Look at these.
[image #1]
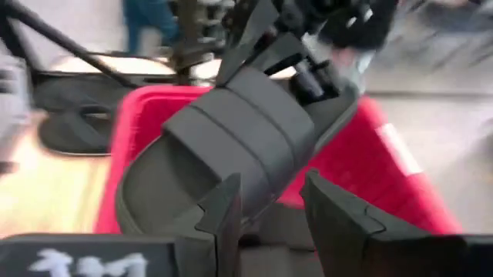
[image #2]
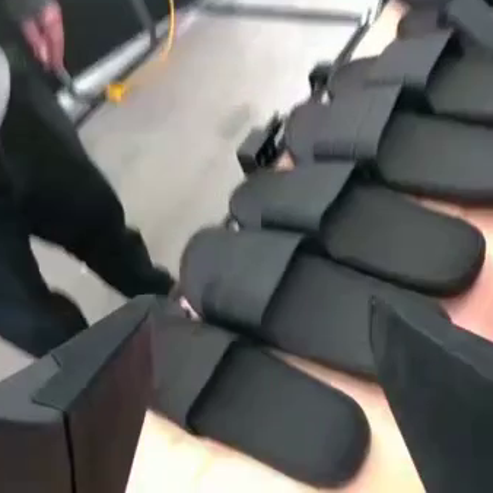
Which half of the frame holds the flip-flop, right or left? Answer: right
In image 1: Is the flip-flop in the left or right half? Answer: left
